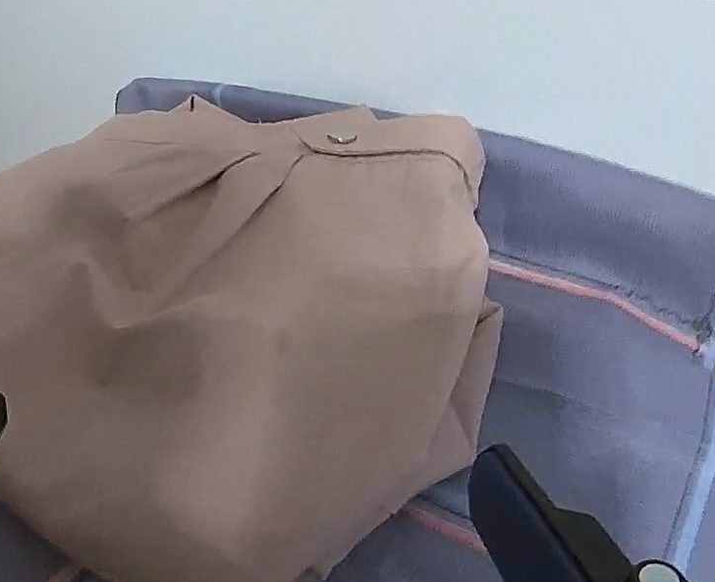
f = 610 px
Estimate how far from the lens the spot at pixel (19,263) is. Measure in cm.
The spot at pixel (19,263) sits 23.4 centimetres from the camera.
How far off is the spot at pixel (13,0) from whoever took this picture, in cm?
The spot at pixel (13,0) has a depth from the camera of 48.0 centimetres.
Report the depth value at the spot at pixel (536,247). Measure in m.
The distance from the camera to the spot at pixel (536,247) is 0.285 metres.
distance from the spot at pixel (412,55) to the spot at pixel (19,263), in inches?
The spot at pixel (19,263) lies at a distance from the spot at pixel (412,55) of about 8.5 inches.
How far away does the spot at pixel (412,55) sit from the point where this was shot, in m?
The range from the camera to the spot at pixel (412,55) is 0.294 metres.
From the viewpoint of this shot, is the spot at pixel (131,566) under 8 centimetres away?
No
